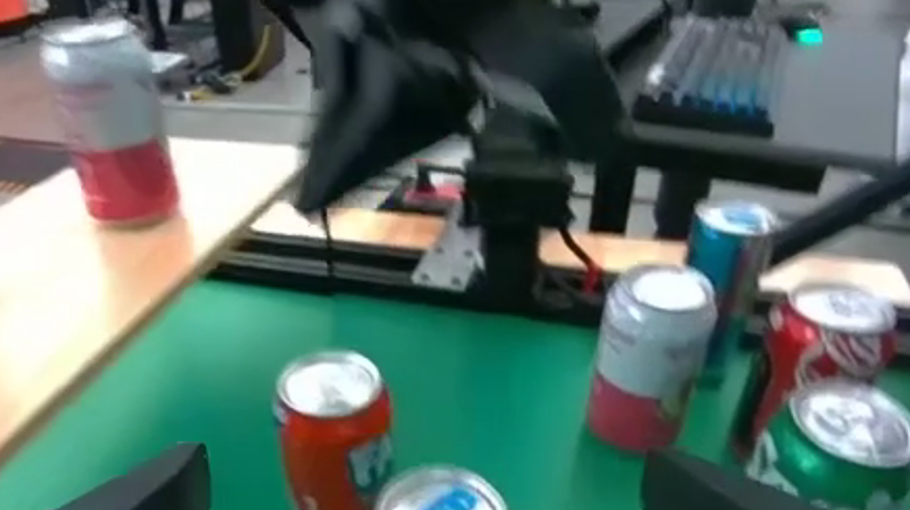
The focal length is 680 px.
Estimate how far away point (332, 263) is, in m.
0.694
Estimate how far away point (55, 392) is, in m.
0.327
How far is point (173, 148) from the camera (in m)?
0.591
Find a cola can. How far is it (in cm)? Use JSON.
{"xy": [94, 51], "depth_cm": 41.6}
